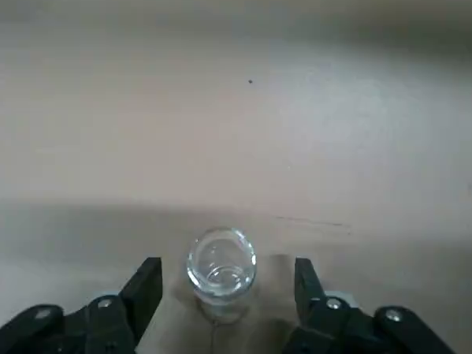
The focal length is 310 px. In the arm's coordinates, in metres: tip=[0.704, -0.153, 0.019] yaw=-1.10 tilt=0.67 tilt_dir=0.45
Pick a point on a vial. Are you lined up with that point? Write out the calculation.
Vial: pixel (222, 268)
Going straight down, the gripper lands at: (229, 268)
Offset right in the image ≈ 0.000 m
Offset up in the image ≈ -0.010 m
Image right, in the arm's axes = (cos(yaw), sin(yaw)) = (cos(-1.10), sin(-1.10)) = (0.454, -0.891)
Image up, in the arm's axes = (-sin(yaw), cos(yaw)) = (0.891, 0.454)
Move = offset right × image right + offset up × image up = 0.000 × (0.454, -0.891) + (-0.010) × (0.891, 0.454) = (-0.009, -0.005) m
Goal = tip + move = (0.704, -0.153) + (-0.009, -0.005) = (0.695, -0.158) m
Length of the move = √((-0.009)² + (-0.005)²) = 0.010 m
Lined up (within 0.02 m)? 0.010 < 0.02, so yes
